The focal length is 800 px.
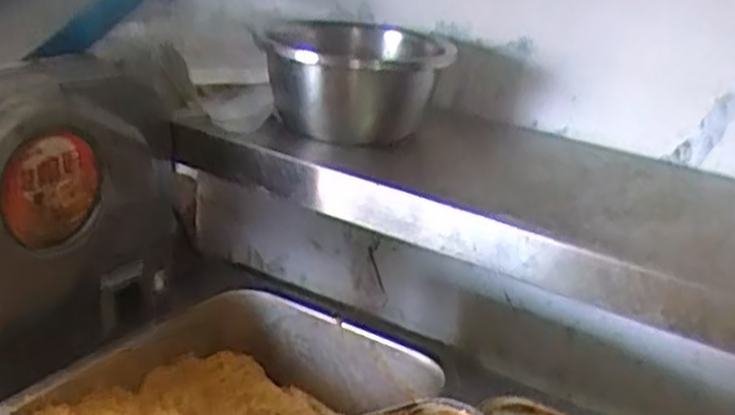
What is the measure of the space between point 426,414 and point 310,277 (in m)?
0.566

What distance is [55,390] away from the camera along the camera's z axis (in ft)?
1.980

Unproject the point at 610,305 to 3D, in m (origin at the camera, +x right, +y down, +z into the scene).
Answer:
(0.177, 0.072, 0.580)

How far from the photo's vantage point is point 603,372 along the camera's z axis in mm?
937

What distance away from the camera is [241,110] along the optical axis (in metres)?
0.883

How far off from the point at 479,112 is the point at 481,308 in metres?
0.245

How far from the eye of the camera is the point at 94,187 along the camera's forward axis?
2.134 ft

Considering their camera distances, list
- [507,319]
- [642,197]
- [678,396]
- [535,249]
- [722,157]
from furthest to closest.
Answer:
[507,319] → [678,396] → [722,157] → [642,197] → [535,249]

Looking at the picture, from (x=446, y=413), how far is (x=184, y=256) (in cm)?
65.3

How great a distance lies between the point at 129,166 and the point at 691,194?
52.7 centimetres

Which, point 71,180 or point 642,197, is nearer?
point 71,180

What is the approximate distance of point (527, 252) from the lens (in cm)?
59.8

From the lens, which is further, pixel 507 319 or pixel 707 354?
pixel 507 319

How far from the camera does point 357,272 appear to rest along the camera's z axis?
106.5 cm

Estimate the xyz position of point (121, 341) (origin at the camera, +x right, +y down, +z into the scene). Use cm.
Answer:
(-20.6, 11.2, 66.5)

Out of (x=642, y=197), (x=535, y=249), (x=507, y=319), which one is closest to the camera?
(x=535, y=249)

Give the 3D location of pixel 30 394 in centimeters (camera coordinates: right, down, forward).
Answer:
(-24.6, 13.7, 58.4)

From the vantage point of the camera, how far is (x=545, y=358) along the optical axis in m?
0.973

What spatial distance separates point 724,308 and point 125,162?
1.726 feet

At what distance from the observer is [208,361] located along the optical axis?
28.66 inches

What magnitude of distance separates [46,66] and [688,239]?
20.49 inches

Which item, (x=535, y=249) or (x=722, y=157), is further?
(x=722, y=157)

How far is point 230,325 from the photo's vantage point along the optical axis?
769 millimetres
